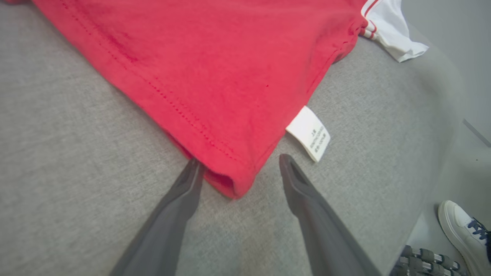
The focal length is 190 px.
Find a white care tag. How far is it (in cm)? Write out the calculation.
Position in the image: (305, 127)
Edges: (295, 117), (325, 149)
Span in pixels = √((325 - 295)² + (149 - 117)²) = 44 px
Physical span ≈ 2.9 cm
Depth = focal length · physical span / span in pixels = 190 · 2.9 / 44 = 12.5 cm
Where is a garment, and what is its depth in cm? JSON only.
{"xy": [219, 62], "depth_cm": 12.3}
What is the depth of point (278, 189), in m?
0.105
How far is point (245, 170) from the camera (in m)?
0.095
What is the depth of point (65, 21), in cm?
10.0
